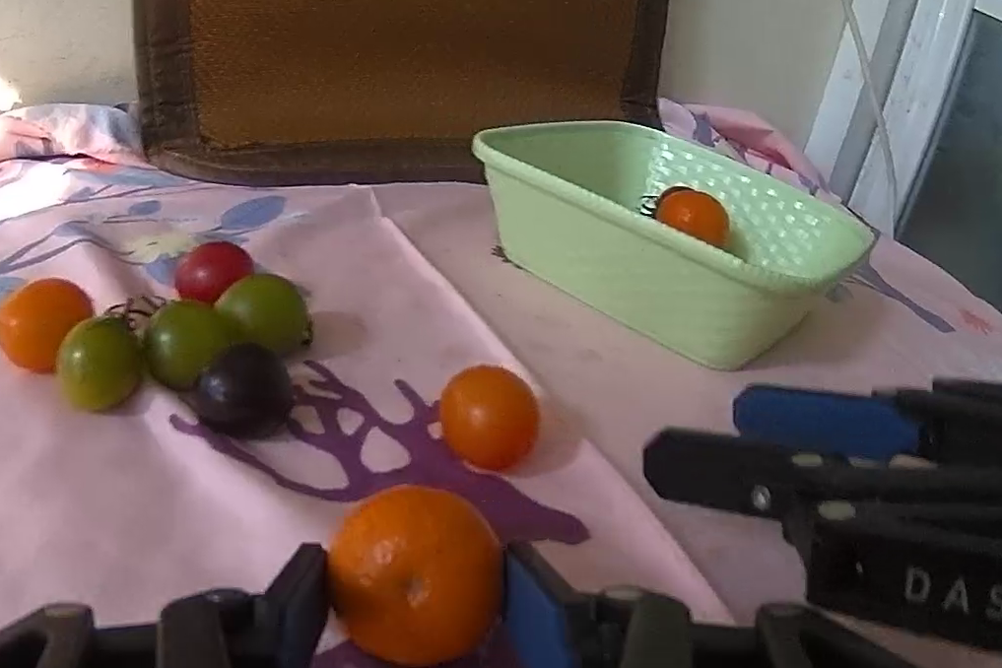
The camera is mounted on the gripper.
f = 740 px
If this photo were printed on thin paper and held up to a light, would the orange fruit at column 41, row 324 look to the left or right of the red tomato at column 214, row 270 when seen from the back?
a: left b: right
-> b
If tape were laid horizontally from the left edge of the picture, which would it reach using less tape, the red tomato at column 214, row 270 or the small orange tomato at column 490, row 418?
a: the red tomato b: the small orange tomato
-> a
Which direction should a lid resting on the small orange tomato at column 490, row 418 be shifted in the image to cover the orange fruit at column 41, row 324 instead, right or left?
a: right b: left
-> b
